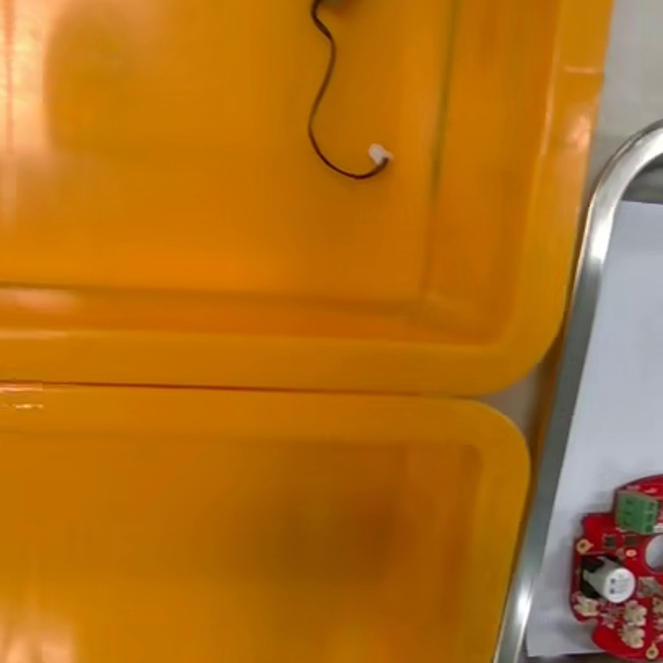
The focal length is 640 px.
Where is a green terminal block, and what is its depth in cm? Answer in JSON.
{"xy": [629, 510], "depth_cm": 28.4}
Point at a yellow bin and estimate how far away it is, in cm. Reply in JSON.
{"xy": [277, 613], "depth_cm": 27.9}
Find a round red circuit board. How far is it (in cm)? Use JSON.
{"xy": [649, 530], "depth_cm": 28.6}
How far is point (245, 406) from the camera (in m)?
0.186
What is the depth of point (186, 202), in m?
0.230
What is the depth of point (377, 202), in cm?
24.0
